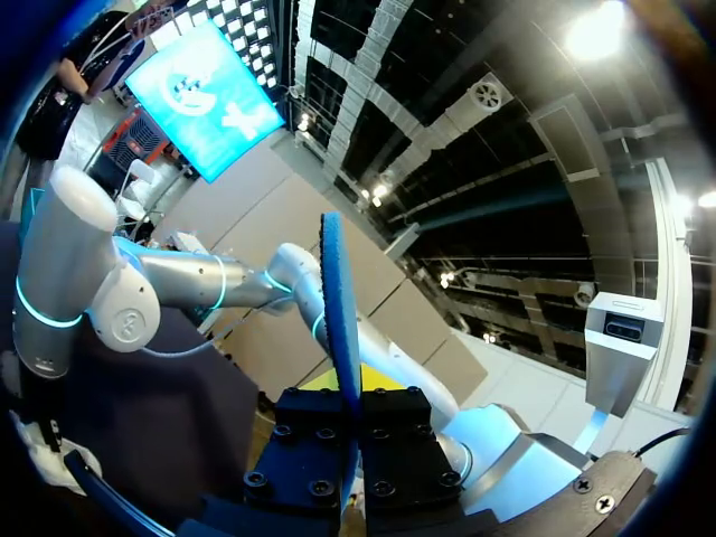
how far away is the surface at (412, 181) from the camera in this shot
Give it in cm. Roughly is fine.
About 605 centimetres.
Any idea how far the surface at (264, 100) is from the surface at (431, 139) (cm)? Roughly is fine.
That's roughly 409 centimetres.
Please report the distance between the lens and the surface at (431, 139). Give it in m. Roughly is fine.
Maybe 4.14 metres.
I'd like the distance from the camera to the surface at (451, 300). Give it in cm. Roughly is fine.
794 centimetres from the camera.
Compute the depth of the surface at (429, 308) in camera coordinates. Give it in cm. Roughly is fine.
It's about 220 centimetres away.
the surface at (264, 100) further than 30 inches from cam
yes
